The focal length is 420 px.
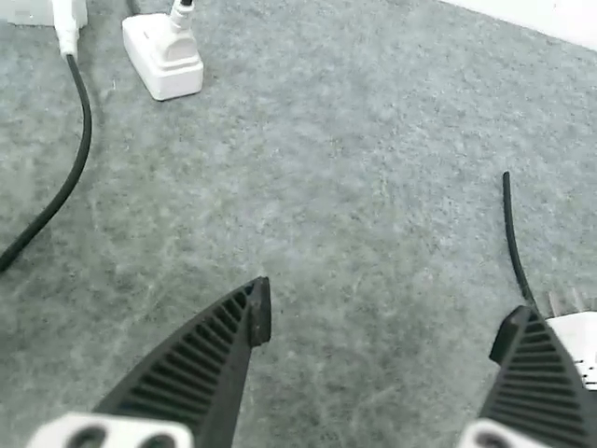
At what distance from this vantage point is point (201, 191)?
0.206 meters

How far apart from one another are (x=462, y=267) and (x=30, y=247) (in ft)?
0.665

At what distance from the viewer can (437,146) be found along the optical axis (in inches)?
10.57

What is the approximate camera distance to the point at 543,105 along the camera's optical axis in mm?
323

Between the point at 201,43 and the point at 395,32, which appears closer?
the point at 201,43

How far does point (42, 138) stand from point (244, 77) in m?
0.115

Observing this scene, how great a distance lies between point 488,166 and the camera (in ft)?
0.889

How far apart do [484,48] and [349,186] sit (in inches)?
8.18

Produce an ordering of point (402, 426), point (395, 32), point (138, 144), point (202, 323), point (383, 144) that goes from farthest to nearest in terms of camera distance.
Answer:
1. point (395, 32)
2. point (383, 144)
3. point (138, 144)
4. point (402, 426)
5. point (202, 323)

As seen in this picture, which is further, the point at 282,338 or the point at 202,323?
the point at 282,338

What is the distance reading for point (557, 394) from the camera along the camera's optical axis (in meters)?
0.086

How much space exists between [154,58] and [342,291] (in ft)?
0.489

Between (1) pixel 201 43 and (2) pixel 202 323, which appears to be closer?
(2) pixel 202 323

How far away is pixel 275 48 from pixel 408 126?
0.328 ft

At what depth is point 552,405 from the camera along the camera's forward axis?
84 millimetres

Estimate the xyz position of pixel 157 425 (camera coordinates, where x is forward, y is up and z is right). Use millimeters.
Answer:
(75, -35, -24)

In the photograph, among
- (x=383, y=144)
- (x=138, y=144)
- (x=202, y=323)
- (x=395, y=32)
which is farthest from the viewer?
(x=395, y=32)

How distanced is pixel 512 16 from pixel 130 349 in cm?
41.2

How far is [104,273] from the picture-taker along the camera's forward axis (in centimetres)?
17.4

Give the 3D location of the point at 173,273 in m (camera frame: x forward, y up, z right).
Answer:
(0.181, -0.022, -0.052)

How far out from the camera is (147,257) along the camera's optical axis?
7.17 inches

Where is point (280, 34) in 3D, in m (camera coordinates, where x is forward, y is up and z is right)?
(0.287, 0.127, -0.010)

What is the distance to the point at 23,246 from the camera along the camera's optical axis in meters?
0.172
